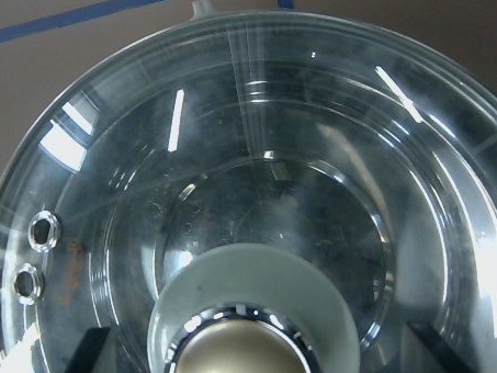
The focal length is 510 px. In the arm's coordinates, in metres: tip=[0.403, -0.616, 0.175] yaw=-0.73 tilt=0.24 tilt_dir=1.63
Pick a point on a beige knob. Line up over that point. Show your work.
Beige knob: pixel (239, 369)
Where the gripper would land: (254, 339)
Offset right in the picture: about -0.002 m
Offset up in the picture: about -0.001 m
Picture right, in the arm's axes = (cos(yaw), sin(yaw)) = (cos(-0.73), sin(-0.73)) = (0.745, -0.667)
Picture up, in the arm's axes = (-sin(yaw), cos(yaw)) = (0.667, 0.745)
Move = offset right * picture right + offset up * picture up = -0.002 * (0.745, -0.667) + (-0.001) * (0.667, 0.745) = (-0.002, 0.001) m
New position = tip + move = (0.403, -0.616) + (-0.002, 0.001) = (0.401, -0.615) m
Length of the move = sqrt((-0.002)^2 + 0.001^2) = 0.002 m
Lined up before moving (within 0.02 m)? 0.002 < 0.02, so yes
